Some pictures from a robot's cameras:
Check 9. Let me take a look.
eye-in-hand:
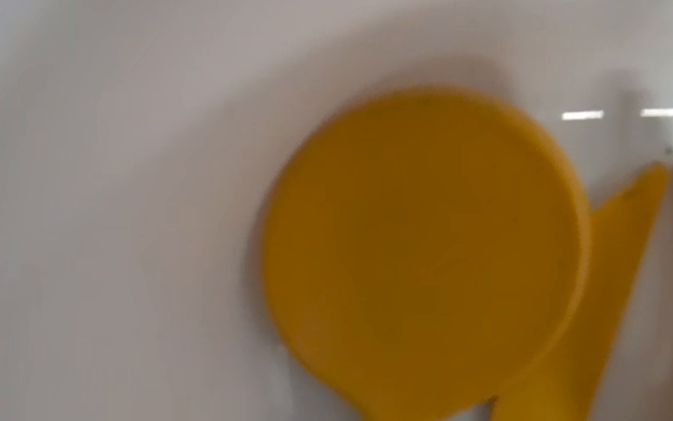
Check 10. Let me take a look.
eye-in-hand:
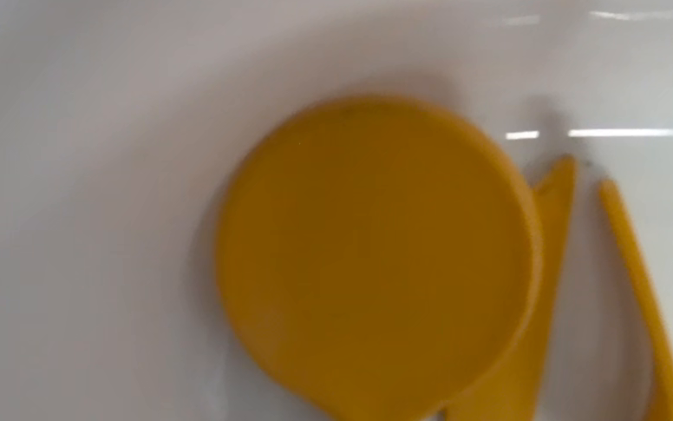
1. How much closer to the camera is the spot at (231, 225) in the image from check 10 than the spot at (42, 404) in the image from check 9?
2.1 centimeters
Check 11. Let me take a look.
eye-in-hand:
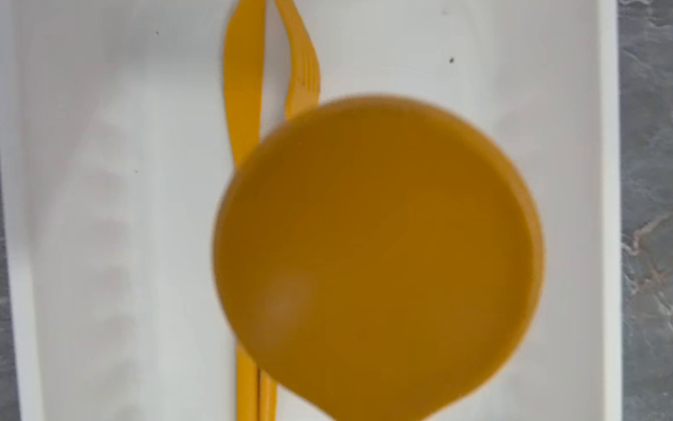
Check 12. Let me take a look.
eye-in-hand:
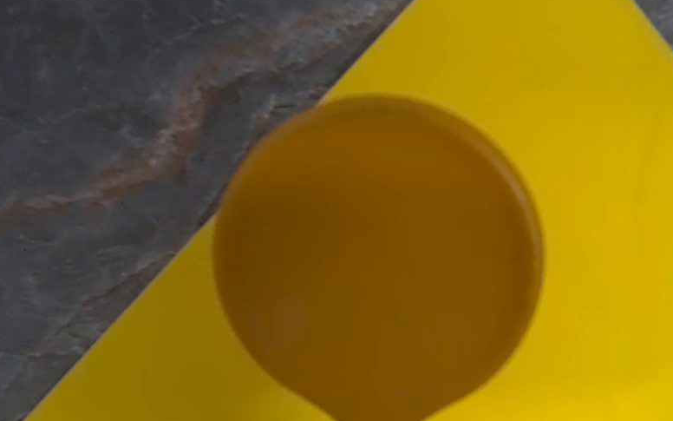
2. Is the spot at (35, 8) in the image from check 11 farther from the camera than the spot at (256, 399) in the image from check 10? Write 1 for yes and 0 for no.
1
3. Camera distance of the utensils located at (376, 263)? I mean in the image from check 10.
7.6 centimeters
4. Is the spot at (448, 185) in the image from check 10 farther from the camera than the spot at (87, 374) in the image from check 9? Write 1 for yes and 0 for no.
0
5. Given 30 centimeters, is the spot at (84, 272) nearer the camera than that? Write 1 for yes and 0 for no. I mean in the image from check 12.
1
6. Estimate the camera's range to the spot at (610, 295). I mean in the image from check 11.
16.1 centimeters
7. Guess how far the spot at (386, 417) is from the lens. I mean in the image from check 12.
8.0 centimeters
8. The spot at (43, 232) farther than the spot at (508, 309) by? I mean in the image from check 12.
5.0 centimeters
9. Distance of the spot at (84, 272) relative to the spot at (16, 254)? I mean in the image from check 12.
1.4 centimeters
